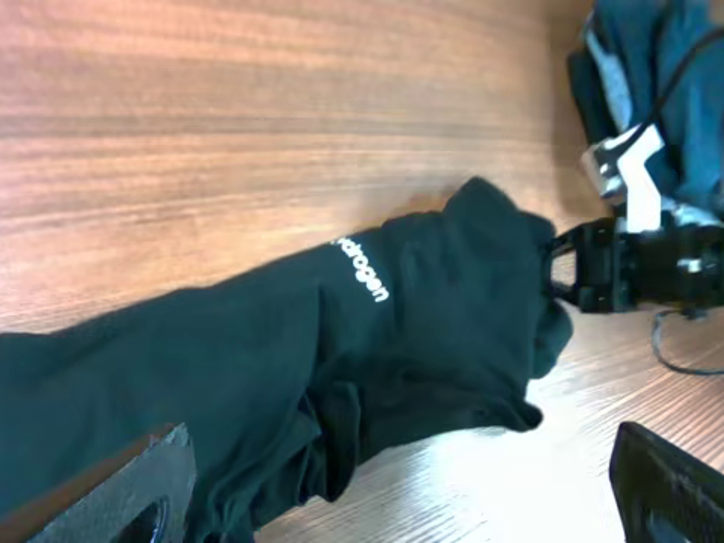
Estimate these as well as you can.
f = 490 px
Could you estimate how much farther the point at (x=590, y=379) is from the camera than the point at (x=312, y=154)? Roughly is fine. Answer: by 3 inches
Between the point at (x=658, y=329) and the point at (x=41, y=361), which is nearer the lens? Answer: The point at (x=41, y=361), by the look of it.
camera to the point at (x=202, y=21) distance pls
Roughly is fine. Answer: Estimated at 13 inches.
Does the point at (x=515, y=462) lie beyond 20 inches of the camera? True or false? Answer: False
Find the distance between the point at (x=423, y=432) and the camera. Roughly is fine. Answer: It's roughly 13 inches from the lens.
